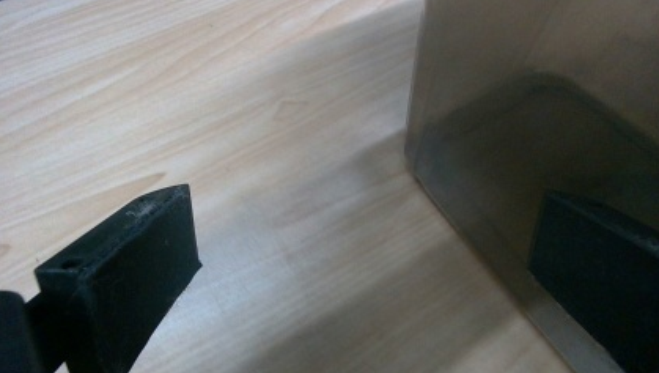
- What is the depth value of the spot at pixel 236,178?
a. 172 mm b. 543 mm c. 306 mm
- a. 172 mm
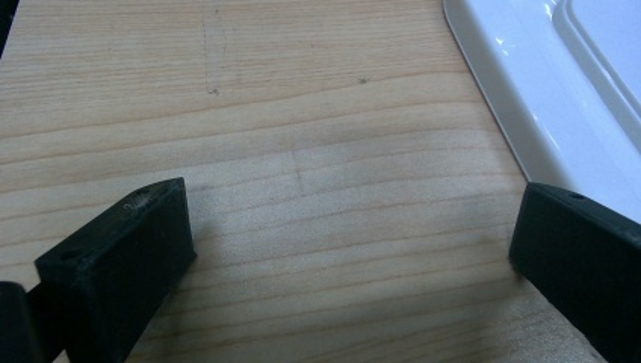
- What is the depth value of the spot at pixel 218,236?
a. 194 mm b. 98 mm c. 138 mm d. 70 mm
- b. 98 mm
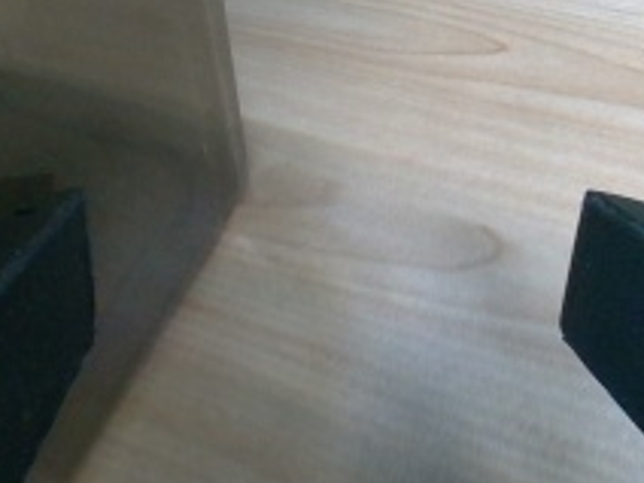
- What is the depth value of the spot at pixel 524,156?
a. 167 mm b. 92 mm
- a. 167 mm
